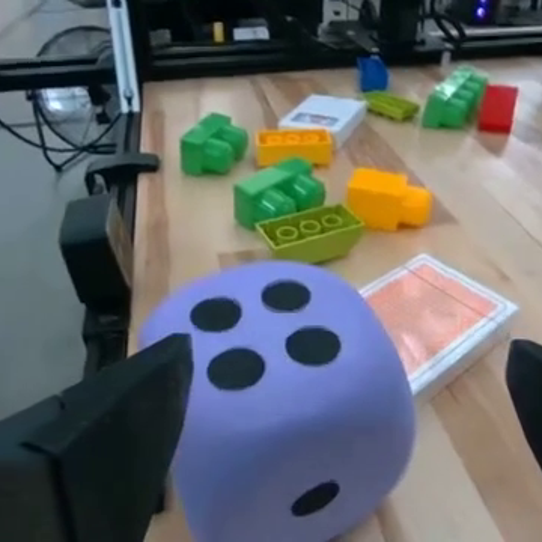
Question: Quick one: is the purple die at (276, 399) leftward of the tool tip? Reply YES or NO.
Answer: YES.

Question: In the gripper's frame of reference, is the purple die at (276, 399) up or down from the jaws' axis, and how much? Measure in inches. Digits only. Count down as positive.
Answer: 1.0

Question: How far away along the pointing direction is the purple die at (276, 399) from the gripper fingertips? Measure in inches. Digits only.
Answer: 0.8

